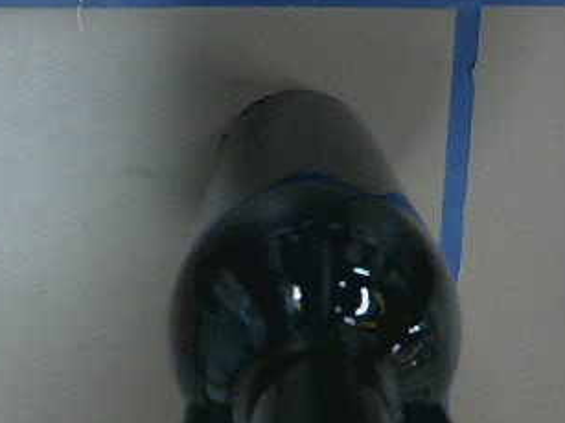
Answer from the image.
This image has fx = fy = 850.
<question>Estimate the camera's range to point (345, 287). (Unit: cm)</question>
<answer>About 18.5 cm.</answer>
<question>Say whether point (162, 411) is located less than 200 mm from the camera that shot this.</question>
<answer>No.</answer>
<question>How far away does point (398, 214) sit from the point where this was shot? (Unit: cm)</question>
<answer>About 20.6 cm.</answer>
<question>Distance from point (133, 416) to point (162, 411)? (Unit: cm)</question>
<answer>About 1.4 cm.</answer>
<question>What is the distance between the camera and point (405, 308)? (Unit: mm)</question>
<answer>About 189 mm.</answer>
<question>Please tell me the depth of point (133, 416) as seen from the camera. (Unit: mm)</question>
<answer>About 387 mm.</answer>
